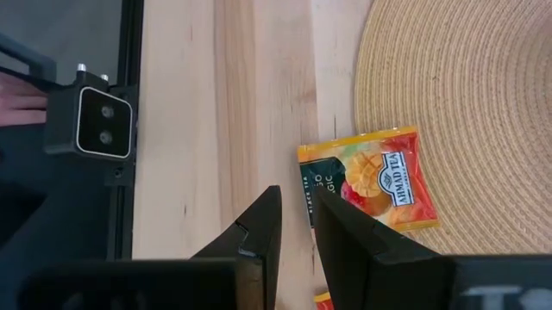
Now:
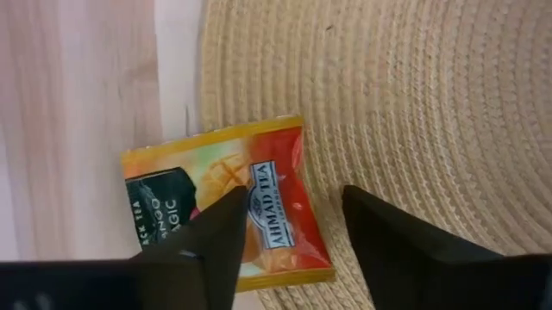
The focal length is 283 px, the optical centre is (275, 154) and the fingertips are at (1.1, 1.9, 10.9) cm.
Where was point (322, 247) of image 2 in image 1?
[431, 205]
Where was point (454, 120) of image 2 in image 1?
[521, 128]
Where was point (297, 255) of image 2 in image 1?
[415, 210]
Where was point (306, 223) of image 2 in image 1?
[422, 190]
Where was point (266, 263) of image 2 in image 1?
[392, 216]
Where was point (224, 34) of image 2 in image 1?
[369, 84]
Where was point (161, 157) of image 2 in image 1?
[323, 150]
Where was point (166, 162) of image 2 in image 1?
[325, 153]
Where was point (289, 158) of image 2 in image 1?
[412, 150]
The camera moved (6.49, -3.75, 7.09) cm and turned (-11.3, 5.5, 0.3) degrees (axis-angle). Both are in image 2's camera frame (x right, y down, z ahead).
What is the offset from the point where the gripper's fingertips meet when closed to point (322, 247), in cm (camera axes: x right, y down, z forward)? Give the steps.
In image 1: (431, 205)
Lens distortion: small
With the camera's turn undone = (431, 205) rotated by (11.3, -5.5, -0.3) degrees = (395, 147)
Disparity in y = 147 − 247 = -100 px
Pixels from centre = 147 − 154 = -7 px
Depth = (focal length × move down − pixels from centre × move ahead) ÷ disparity = (283 × (-3.75) − (-7) × 7.09) ÷ (-100) = (-1061.25 − (-49.63)) ÷ (-100) = -1011.62 ÷ (-100) = 10.1 cm
Right of the camera = (x − centre x) × depth ÷ focal length = (322 − 275) × 10.1 ÷ 283 = 1.7 cm
Down from the camera = (y − centre y) × depth ÷ focal length = (247 − 154) × 10.1 ÷ 283 = 3.3 cm
Offset = (right, down, depth) − fingertips = (1.7, 3.3, 10.1) − (1.1, 1.9, 10.9) = (0.6, 1.4, -0.8) cm
Between the fingers? maybe
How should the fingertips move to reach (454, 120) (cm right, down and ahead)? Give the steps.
In image 1: (521, 128)
Lens distortion: small
With the camera's turn undone = (521, 128) rotated by (11.3, -5.5, -0.3) degrees = (484, 73)
Disparity in y = 73 − 120 = -47 px
Pixels from centre = 73 − 154 = -81 px
Depth = (focal length × move down − pixels from centre × move ahead) ÷ disparity = (283 × (-3.75) − (-81) × 7.09) ÷ (-47) = (-1061.25 − (-574.29)) ÷ (-47) = -486.96 ÷ (-47) = 10.4 cm
Right of the camera = (x − centre x) × depth ÷ focal length = (454 − 275) × 10.4 ÷ 283 = 6.6 cm
Down from the camera = (y − centre y) × depth ÷ focal length = (120 − 154) × 10.4 ÷ 283 = -1.2 cm
Offset = (right, down, depth) − fingertips = (6.6, -1.2, 10.4) − (1.1, 1.9, 10.9) = (5.5, -3.1, -0.5) cm
Between the fingers? no
